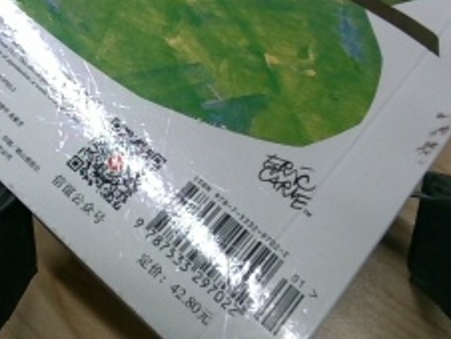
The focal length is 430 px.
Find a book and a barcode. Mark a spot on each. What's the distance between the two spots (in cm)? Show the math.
Book: at (208, 82), depth ≈ 8.3 cm
Barcode: at (246, 264), depth ≈ 7.1 cm
Difference across the image ≈ 3.3 cm
Depth difference = 8.3 - 7.1 = 1.2 cm
Total distance = √(difference across the image² + depth difference²) = √(3.3² + 1.2²) = 3.5 cm
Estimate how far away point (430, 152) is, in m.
0.08
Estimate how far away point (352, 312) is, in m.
0.10
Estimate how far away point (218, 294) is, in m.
0.07
